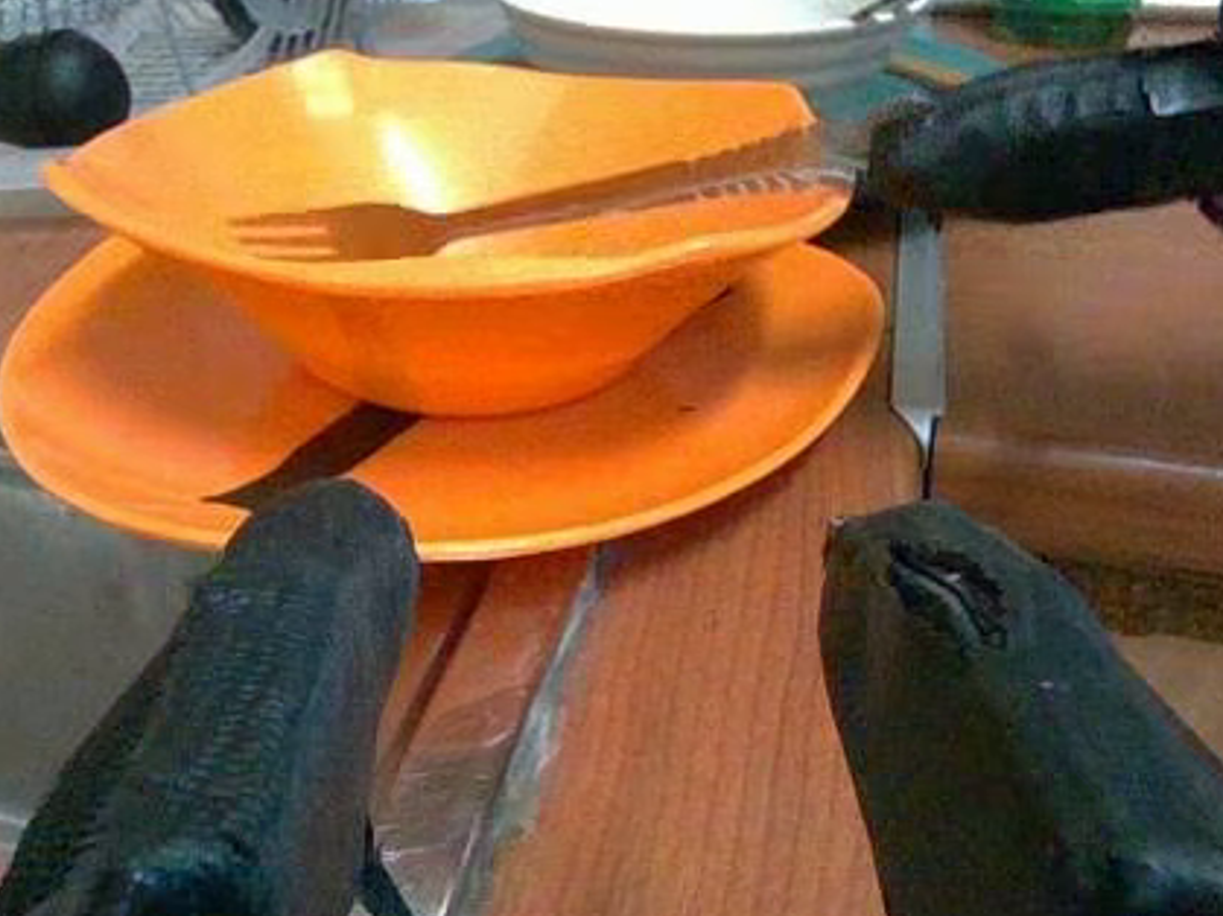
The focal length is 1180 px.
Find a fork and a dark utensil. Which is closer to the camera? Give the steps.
Fork: at (366, 229), depth ≈ 34.2 cm
Dark utensil: at (48, 88), depth ≈ 42.2 cm
Depths: 34.2 < 42.2
Closer: fork
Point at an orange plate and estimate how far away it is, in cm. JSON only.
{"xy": [147, 404], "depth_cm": 27.8}
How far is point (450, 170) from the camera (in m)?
0.359
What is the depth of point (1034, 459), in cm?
30.3
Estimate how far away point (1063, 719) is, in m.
0.068
